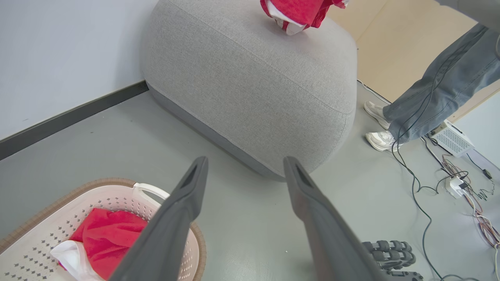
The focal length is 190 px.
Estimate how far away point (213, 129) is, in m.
0.505
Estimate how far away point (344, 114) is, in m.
0.406
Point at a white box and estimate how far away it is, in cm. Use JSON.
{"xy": [453, 138], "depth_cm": 152.7}
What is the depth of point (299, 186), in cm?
9.0
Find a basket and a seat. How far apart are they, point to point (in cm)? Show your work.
Basket: at (63, 214), depth ~ 25.4 cm
Seat: at (250, 77), depth ~ 40.0 cm
Gap in the image plane ~ 35.0 cm
Depth gap = 40.0 - 25.4 = 14.6 cm
Total distance = sqrt(gap in the image plane**2 + depth gap**2) = sqrt(35.0**2 + 14.6**2) = 37.9 cm
